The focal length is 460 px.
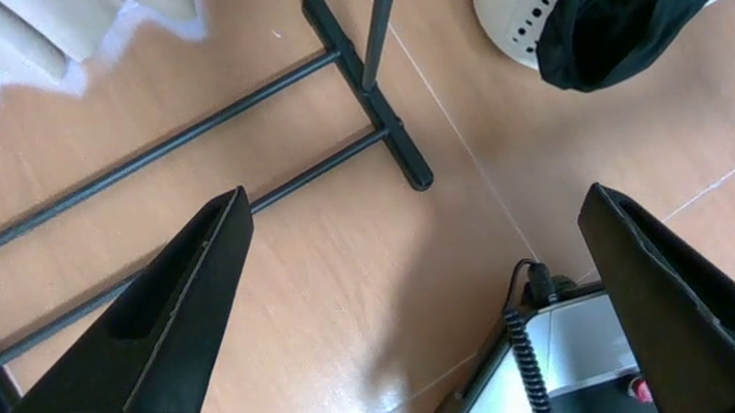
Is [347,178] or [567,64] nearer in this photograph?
[567,64]

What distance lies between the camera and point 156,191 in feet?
2.537

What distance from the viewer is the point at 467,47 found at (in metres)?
0.845

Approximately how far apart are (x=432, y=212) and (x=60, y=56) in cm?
64.0

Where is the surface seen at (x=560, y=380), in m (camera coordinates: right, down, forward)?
(0.229, 0.207, 0.526)

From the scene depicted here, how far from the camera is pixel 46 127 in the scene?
2.555 ft

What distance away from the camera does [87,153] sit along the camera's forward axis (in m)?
0.776

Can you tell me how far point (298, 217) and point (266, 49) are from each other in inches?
12.06

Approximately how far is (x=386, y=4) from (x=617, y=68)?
30.0 cm

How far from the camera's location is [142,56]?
2.647ft

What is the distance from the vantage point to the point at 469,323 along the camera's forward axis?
2.538ft

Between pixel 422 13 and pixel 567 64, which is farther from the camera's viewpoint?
pixel 422 13

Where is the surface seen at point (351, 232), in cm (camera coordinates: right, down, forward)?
(-2.7, 4.5, 78.3)

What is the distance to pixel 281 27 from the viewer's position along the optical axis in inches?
32.63

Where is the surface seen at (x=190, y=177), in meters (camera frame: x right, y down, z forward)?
(-0.298, -0.049, 0.780)

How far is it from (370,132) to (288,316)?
34.5cm

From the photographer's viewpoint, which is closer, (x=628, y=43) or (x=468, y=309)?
(x=628, y=43)

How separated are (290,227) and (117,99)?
1.200ft

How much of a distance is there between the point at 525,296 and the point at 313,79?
51.2 cm

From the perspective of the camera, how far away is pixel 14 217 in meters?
0.754

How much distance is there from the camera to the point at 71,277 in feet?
2.447
